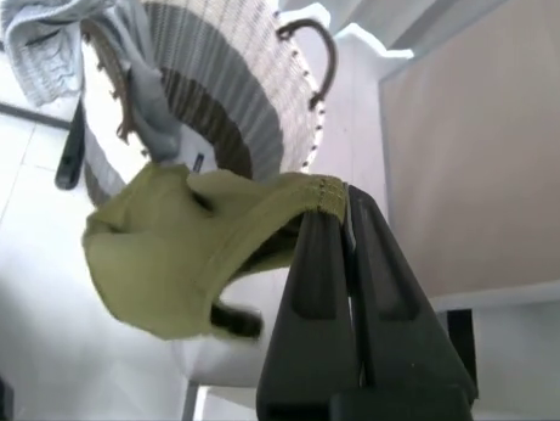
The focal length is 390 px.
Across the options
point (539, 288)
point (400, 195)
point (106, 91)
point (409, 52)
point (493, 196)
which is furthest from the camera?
point (409, 52)

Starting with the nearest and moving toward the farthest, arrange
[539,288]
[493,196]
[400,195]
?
[539,288] < [493,196] < [400,195]

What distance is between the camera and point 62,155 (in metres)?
0.858

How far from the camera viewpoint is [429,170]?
111.3 cm

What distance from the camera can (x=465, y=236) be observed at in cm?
96.8

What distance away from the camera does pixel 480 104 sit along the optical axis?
101.2 cm

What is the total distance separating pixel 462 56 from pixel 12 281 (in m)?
1.234

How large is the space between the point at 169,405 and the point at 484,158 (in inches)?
36.77

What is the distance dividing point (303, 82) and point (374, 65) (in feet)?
2.863

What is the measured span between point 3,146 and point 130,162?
19.49 inches

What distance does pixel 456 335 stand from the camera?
1154mm

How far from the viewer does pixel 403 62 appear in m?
1.442

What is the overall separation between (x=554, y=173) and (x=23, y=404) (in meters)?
1.146

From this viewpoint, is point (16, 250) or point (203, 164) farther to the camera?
point (203, 164)

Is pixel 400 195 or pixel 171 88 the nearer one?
pixel 171 88

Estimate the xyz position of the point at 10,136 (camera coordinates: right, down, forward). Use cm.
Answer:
(-55.4, -15.2, 83.8)

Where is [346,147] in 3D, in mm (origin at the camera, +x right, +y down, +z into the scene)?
(210, -195, 1209)

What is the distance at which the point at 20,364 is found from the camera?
2.441ft

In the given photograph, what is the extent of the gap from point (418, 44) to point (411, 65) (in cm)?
17.0

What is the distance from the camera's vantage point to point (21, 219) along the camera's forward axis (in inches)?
31.70

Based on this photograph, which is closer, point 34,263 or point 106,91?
point 106,91

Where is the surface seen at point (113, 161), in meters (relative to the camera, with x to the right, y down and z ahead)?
(-0.231, -0.069, 0.563)

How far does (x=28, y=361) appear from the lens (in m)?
0.751
